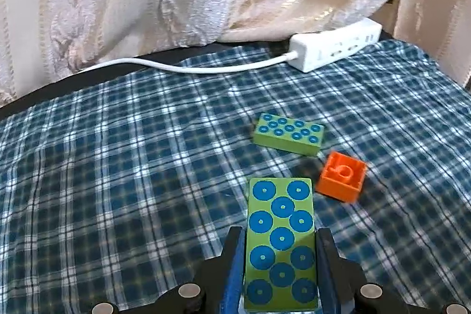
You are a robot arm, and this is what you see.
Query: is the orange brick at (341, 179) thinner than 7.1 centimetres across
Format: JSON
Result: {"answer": true}
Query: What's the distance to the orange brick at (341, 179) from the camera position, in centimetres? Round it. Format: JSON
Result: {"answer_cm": 22}
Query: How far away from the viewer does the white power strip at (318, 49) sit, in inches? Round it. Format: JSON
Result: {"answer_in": 14}
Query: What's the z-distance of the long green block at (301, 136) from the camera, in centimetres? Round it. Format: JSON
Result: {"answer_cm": 26}
